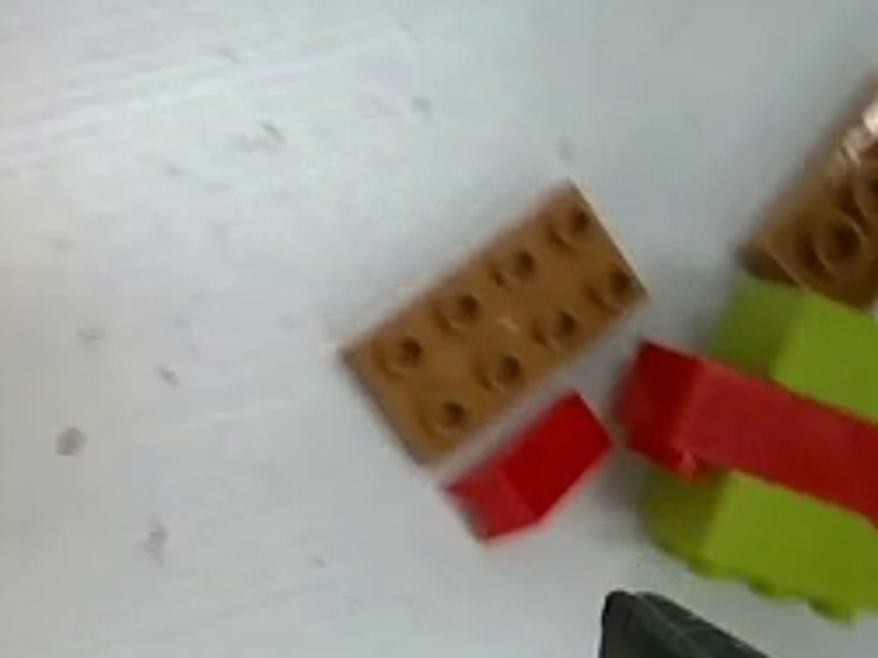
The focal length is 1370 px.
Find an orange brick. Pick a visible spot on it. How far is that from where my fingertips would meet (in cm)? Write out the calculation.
Where the fingertips would meet: pixel (201, 624), depth ≈ 14.9 cm
Orange brick: pixel (550, 281), depth ≈ 29.7 cm
Ahead = object depth - fingertip depth = 29.7 - 14.9 = 14.8 cm
Right of the fingertips ≈ 7.0 cm
Down from the fingertips ≈ -5.8 cm
Straight-line distance = √(ahead² + right² + down²) = √(14.8² + 7.0² + (-5.8)²) = 17.4 cm
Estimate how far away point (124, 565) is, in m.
0.28
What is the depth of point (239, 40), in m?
0.29
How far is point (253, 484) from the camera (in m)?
0.29
